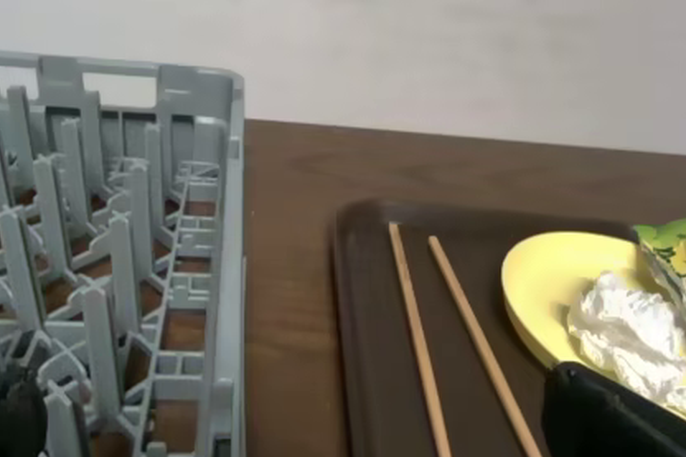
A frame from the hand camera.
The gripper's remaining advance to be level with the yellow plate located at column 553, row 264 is 27.4 cm.
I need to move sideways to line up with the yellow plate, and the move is 20.2 cm right.
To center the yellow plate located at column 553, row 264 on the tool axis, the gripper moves 20.2 cm right and 14.7 cm down.
